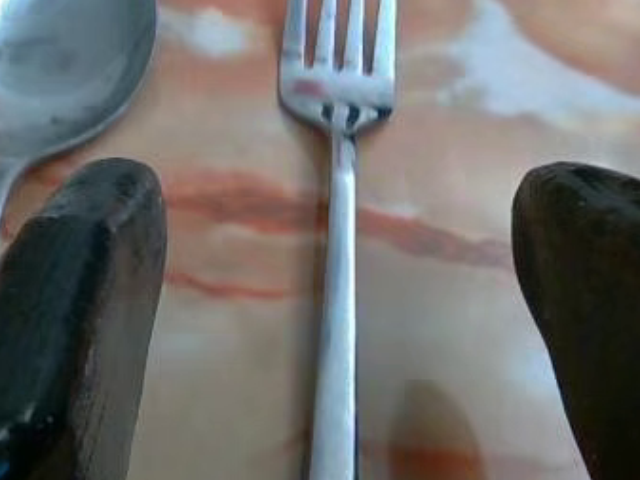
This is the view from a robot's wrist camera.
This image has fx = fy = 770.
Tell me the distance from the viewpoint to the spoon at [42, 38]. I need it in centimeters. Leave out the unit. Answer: 13.5
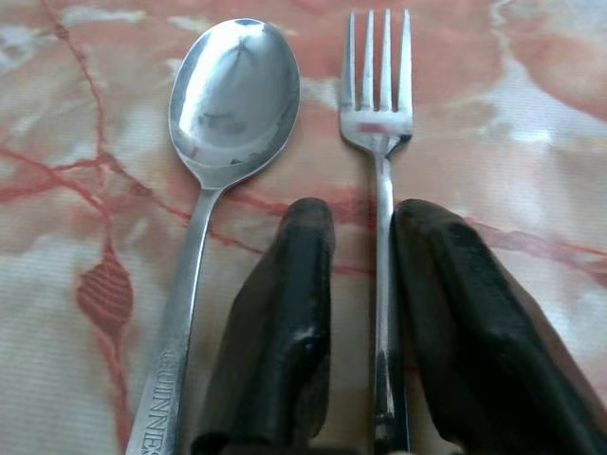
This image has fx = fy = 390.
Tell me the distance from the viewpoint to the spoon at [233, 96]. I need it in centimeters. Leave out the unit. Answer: 11.4
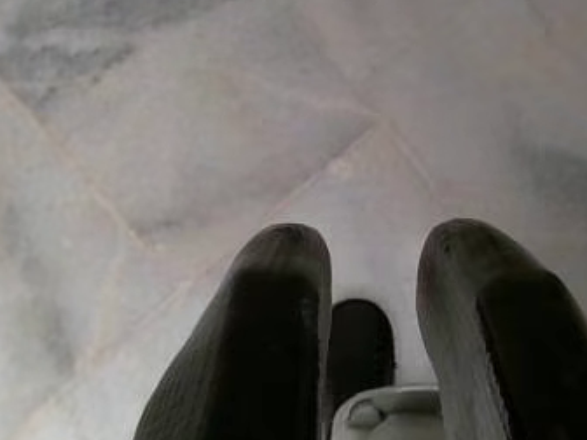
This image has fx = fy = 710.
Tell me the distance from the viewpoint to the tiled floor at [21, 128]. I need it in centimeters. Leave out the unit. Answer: 67.4
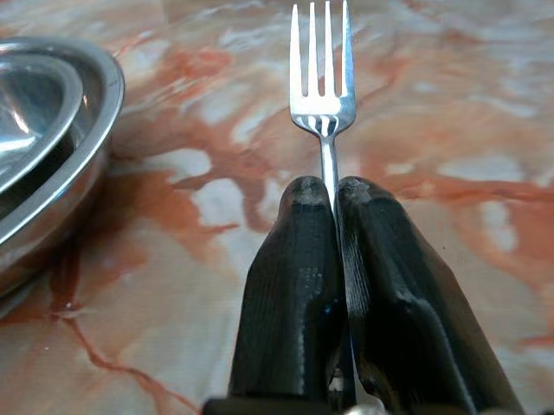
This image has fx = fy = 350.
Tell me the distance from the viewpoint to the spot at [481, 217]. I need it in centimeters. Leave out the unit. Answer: 14.0
